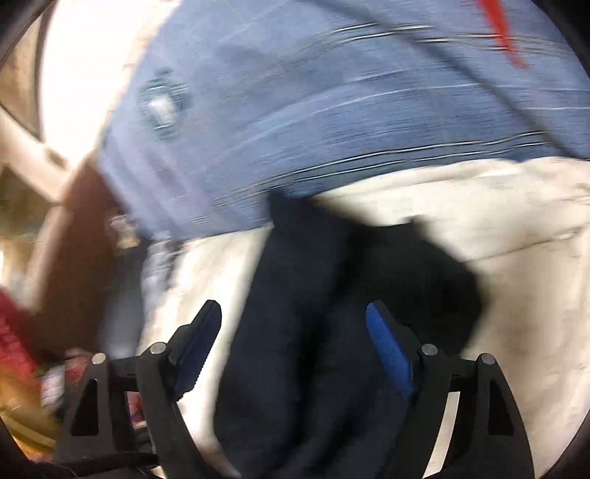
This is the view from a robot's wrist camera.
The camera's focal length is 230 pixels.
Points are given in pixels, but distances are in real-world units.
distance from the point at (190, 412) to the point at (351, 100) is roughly 589 millimetres
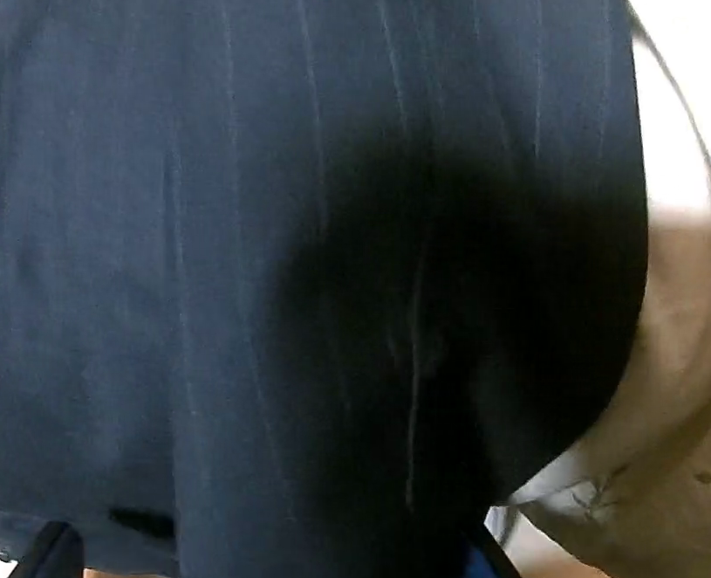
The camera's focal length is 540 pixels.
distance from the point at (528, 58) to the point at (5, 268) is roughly 102 millimetres
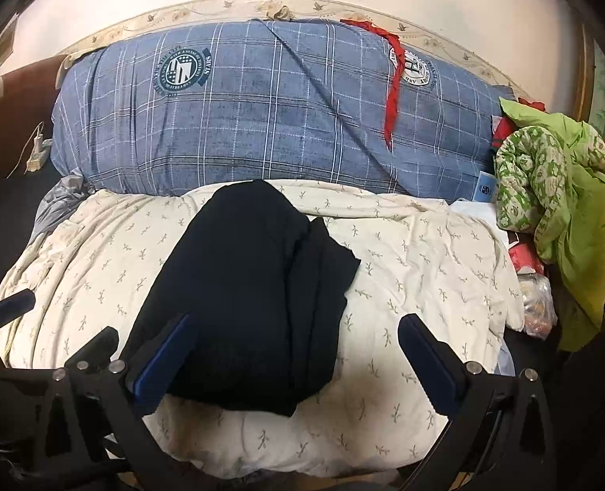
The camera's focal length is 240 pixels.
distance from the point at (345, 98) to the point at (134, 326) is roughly 587 millimetres
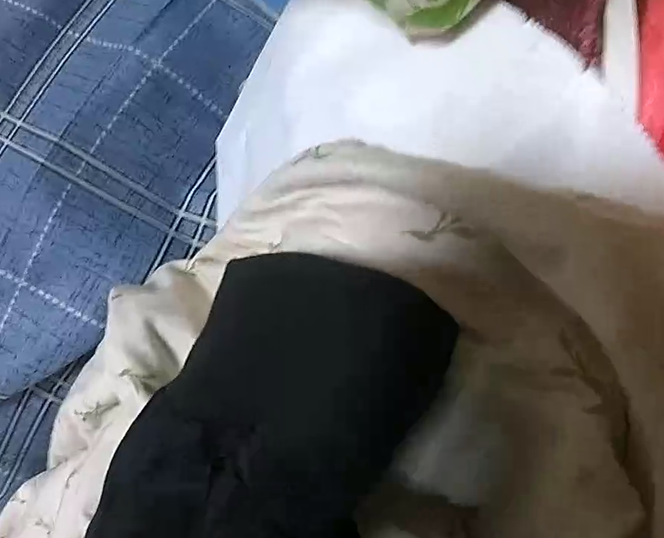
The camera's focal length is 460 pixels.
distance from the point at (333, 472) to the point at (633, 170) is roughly 100 millimetres
